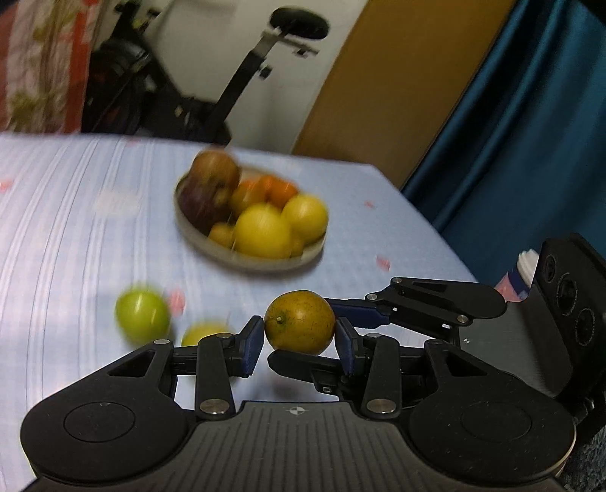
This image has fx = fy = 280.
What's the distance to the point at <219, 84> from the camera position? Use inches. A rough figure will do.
41 in

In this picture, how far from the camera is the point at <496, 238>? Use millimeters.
496 mm

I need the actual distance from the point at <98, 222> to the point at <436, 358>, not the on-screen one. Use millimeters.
314 mm

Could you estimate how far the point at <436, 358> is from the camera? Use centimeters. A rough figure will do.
8 cm

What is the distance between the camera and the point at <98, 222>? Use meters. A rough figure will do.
0.25 m

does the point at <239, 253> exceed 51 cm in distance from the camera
no

